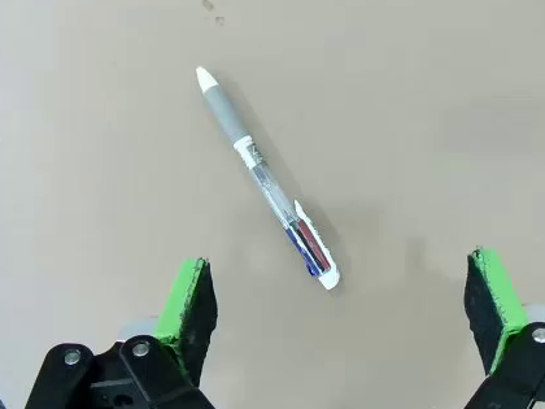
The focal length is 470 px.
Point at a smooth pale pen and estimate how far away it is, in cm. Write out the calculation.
Location: (296, 225)
Endpoints: (201, 68), (334, 286)
Size in pixels = sqrt((334 - 201)**2 + (286 - 68)**2) = 255 px
True size ~ 13.9 cm
Depth = focal length * true size / size in pixels = 470 * 13.9 / 255 = 25.6 cm
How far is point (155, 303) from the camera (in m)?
0.252
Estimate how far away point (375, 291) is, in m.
0.237
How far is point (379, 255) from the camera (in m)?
0.239
